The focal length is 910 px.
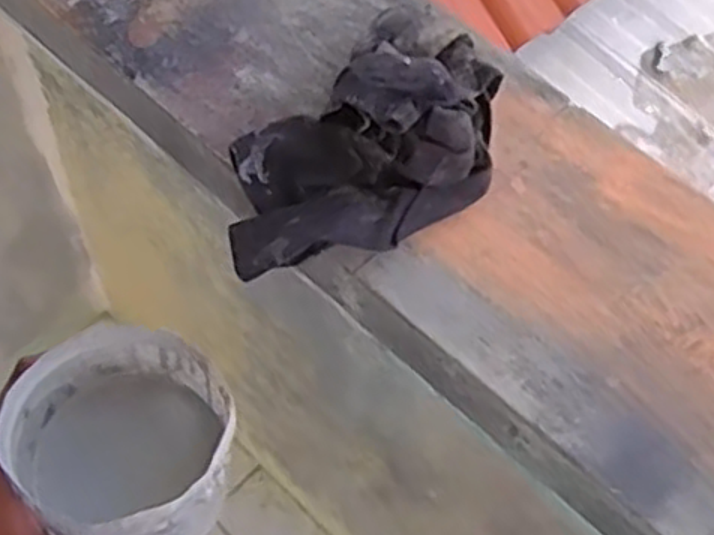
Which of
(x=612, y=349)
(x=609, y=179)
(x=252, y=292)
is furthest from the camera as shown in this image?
(x=252, y=292)

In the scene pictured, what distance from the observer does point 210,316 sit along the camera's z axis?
1.06 m

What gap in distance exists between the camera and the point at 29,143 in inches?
42.31

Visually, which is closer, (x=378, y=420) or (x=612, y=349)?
(x=612, y=349)

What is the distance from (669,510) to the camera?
57.5cm

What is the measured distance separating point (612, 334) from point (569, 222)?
3.38 inches

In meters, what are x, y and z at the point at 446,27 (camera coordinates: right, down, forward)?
(0.062, -0.172, 0.657)

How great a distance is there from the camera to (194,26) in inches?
27.30

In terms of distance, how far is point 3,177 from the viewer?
1.11 metres

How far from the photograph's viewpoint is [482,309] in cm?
61.7

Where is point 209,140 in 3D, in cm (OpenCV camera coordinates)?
(-10.8, -9.3, 65.2)

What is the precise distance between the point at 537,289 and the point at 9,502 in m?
0.38

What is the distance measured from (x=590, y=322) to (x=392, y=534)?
2.276ft

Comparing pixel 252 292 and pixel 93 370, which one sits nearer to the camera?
pixel 93 370

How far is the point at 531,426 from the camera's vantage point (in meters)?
0.59

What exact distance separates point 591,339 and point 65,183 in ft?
2.47

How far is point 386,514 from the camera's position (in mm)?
1185

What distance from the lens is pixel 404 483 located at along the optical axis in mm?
1029

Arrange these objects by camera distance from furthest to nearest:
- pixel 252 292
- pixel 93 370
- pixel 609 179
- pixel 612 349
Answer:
pixel 252 292, pixel 609 179, pixel 612 349, pixel 93 370

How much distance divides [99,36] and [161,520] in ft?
1.44

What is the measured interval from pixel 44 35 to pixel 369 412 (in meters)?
0.49

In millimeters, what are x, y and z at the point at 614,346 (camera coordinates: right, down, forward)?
(167, 52, 616)
